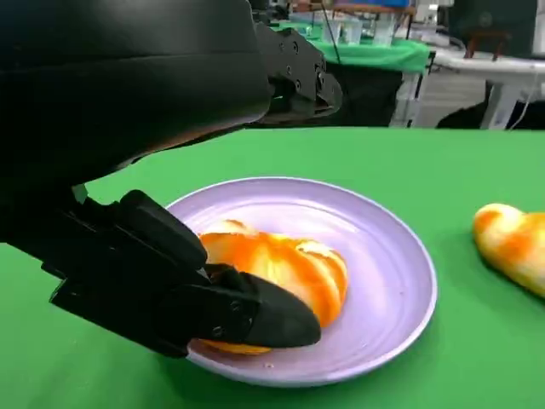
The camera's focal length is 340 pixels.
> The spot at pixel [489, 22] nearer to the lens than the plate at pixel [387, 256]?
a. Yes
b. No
b.
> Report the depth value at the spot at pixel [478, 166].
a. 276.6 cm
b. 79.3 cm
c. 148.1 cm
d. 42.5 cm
d.
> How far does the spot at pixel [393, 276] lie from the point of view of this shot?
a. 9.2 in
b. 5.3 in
a.
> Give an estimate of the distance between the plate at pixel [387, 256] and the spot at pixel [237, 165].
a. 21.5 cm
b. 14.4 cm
a.
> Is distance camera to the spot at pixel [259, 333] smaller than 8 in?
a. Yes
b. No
a.
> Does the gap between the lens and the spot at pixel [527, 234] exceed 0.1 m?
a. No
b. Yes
b.
